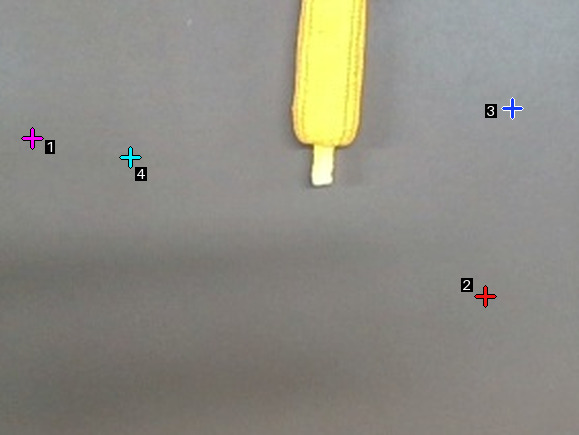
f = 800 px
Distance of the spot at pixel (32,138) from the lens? 0.659 m
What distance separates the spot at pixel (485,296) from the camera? 0.628 m
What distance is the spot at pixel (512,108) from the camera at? 0.608 m
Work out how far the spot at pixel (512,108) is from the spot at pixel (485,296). 0.149 m
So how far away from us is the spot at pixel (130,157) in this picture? 0.651 m
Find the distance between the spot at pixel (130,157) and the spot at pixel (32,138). 0.081 m
